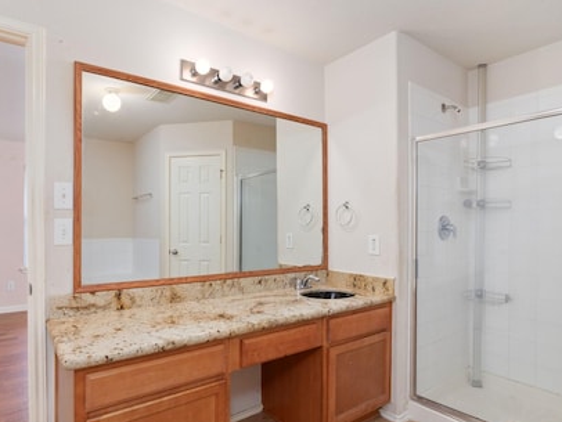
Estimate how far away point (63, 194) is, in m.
1.611
